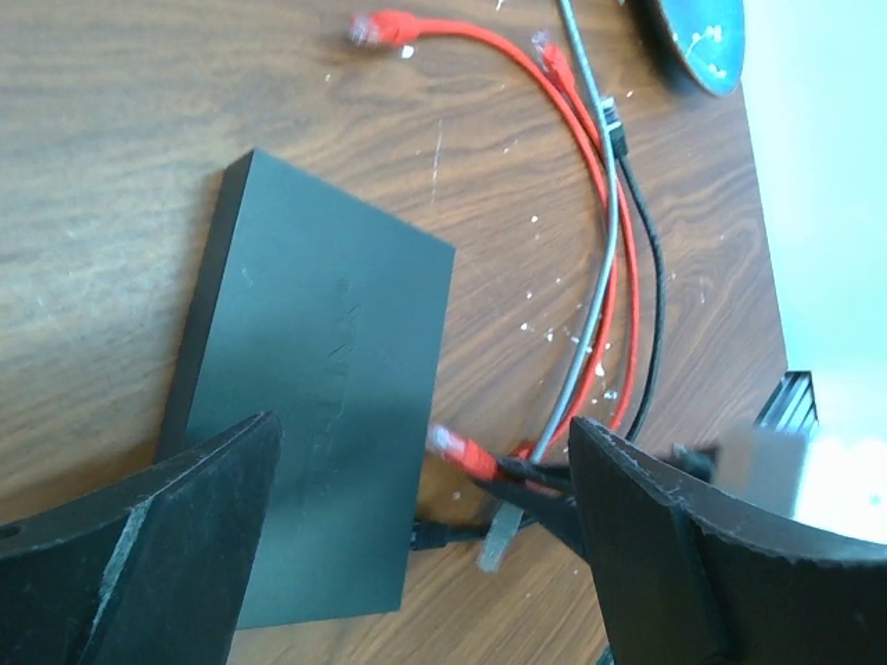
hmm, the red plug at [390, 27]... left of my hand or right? left
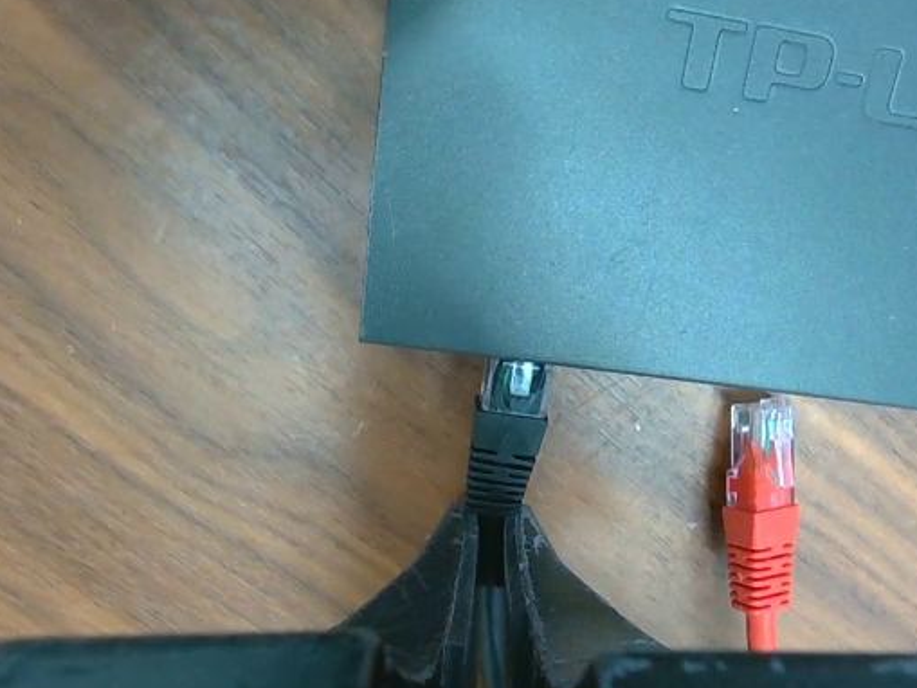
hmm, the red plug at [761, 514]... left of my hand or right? right
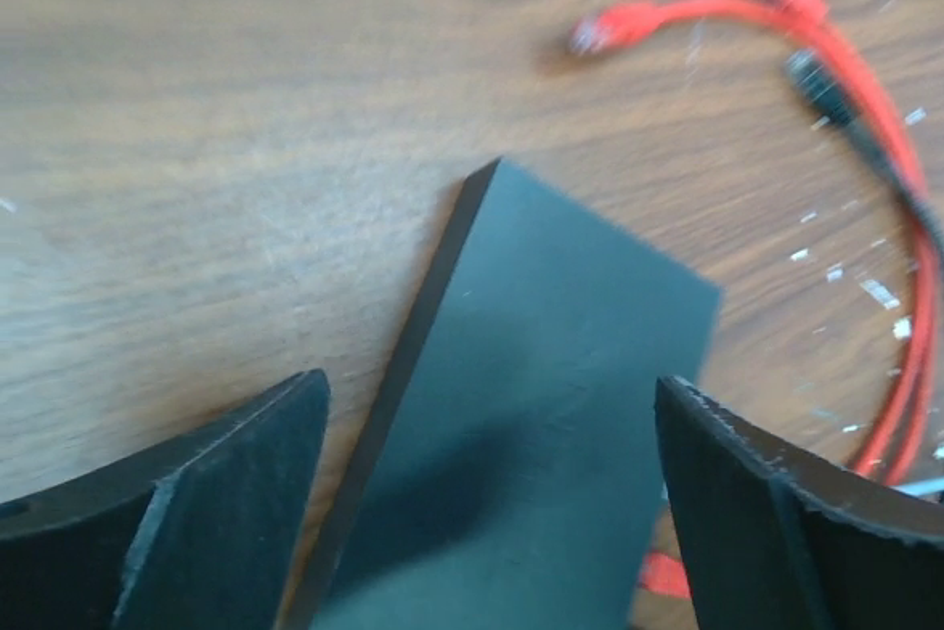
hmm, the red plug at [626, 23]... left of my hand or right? right
